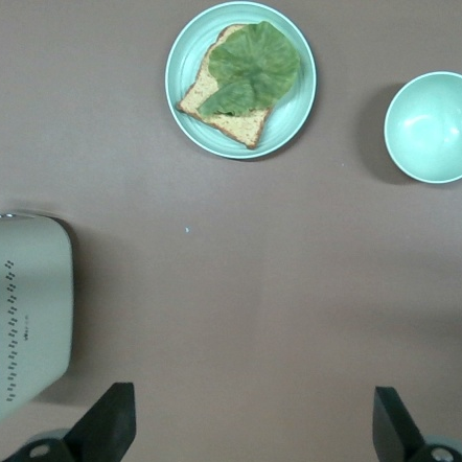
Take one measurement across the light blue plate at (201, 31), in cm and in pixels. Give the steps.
True size ≈ 19.9 cm
Opposite edges: (165, 79), (316, 79)
Apparent size = 316 − 165 = 151 px
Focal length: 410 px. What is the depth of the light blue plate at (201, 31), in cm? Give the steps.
Depth = focal length × true size / apparent size = 410 × 19.9 / 151 = 54.0 cm
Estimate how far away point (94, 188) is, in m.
0.578
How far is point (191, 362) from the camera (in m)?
0.606
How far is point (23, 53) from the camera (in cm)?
55.8
